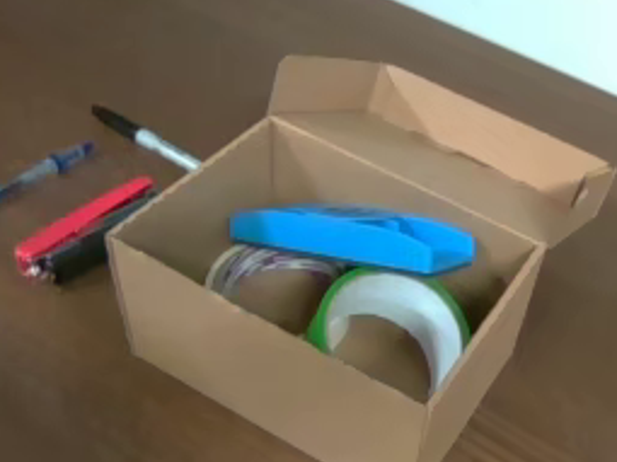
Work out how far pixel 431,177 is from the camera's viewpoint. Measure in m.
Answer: 0.490 m.
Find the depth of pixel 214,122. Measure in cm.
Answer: 66.6 cm.
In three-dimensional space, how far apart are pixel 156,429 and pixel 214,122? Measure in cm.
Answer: 28.6 cm.
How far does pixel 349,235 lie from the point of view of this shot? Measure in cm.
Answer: 44.1 cm.
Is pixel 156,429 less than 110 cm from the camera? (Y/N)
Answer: Y.
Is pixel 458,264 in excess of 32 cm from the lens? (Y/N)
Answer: Y.
